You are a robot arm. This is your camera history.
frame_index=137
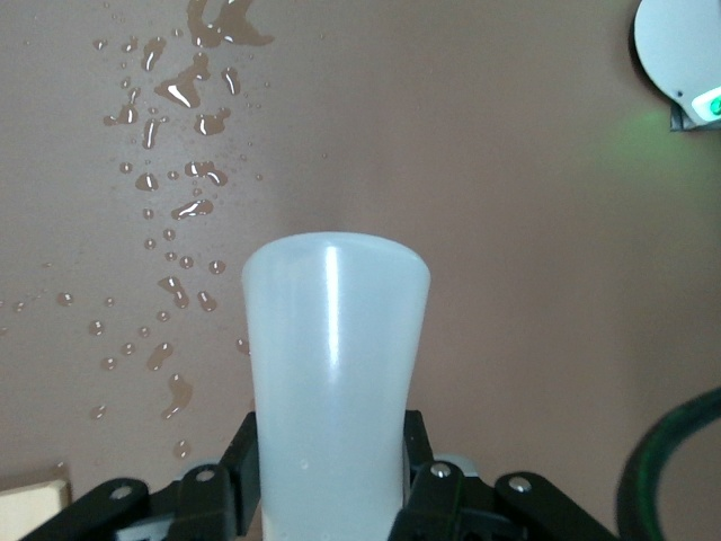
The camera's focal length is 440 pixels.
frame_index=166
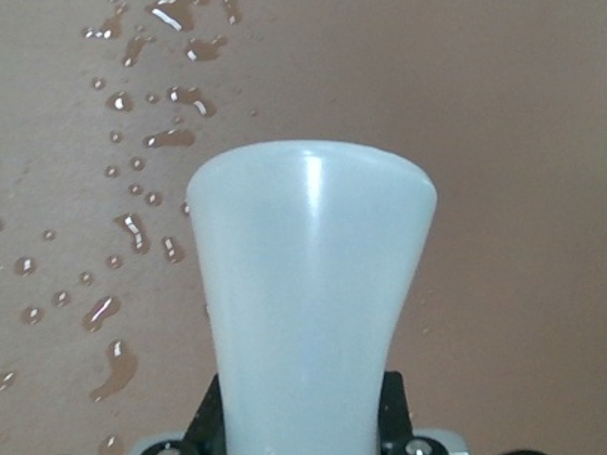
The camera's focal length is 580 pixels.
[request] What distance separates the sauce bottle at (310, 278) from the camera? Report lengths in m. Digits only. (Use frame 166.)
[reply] 0.120
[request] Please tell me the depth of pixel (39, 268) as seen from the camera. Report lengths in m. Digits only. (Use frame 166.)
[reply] 0.350
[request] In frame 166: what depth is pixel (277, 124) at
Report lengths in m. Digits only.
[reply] 0.408
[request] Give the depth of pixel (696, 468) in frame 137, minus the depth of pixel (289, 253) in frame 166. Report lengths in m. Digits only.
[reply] 0.326
